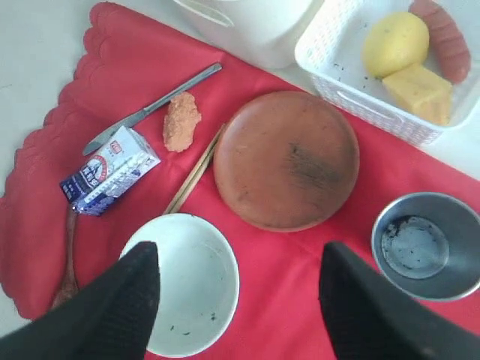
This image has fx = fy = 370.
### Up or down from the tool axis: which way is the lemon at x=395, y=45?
up

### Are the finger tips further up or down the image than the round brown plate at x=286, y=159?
down

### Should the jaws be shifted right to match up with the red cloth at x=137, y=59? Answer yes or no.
no

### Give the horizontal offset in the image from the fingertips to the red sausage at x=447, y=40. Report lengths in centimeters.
19.3 centimeters right

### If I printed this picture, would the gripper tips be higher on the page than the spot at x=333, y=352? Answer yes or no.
yes

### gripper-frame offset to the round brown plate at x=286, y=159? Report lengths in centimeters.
5.1 centimeters right, 5.6 centimeters down and 26.2 centimeters forward

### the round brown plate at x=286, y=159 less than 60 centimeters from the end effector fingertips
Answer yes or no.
yes

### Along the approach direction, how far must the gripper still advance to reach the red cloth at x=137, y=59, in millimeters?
approx. 391 millimeters

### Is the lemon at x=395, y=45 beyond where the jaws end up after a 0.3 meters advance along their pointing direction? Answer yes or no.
no

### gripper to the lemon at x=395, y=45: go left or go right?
right

